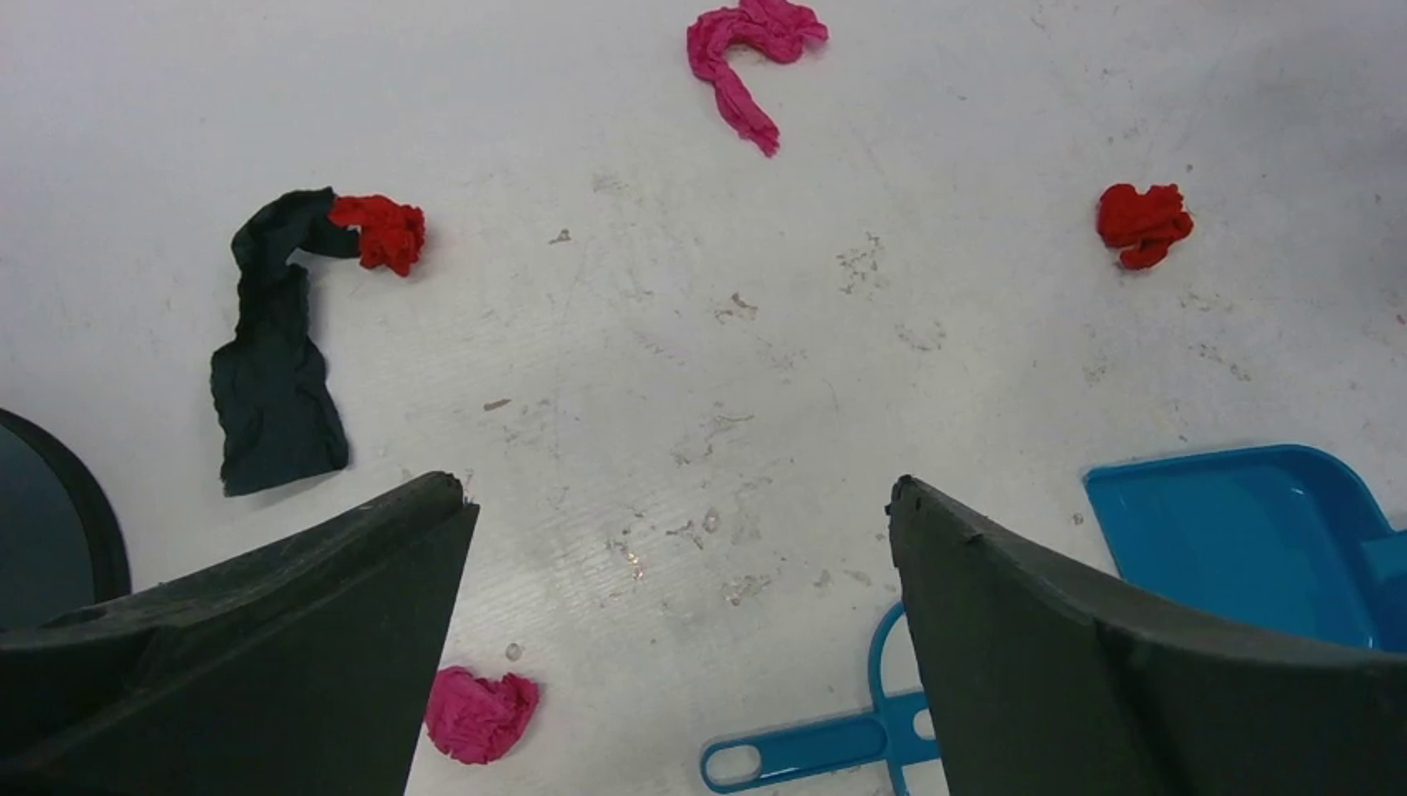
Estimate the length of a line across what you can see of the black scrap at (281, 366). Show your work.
Real span: about 13.7 cm
Edges: (276, 487), (289, 192)
Span in pixels = sqrt((289 - 276)^2 + (487 - 192)^2) = 295 px
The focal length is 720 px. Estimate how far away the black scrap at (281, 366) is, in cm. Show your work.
Depth = focal length * real span / span in pixels = 720 * 13.7 / 295 = 33.4 cm
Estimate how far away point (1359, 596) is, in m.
0.322
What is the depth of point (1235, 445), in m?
0.347
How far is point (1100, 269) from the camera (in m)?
0.374
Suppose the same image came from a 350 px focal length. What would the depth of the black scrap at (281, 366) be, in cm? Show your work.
Depth = focal length * real span / span in pixels = 350 * 13.7 / 295 = 16.3 cm
